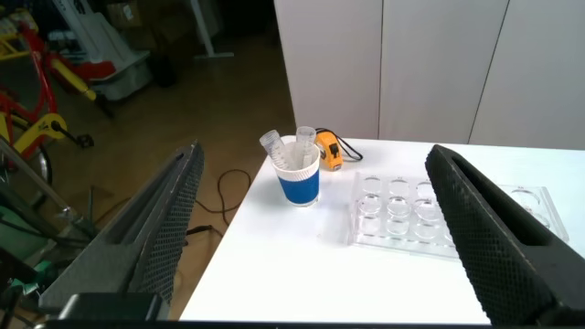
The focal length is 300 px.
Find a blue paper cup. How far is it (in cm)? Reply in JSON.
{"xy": [299, 181], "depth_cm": 45.5}
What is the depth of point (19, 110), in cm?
192.8
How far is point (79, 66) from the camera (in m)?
2.708
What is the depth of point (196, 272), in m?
1.330
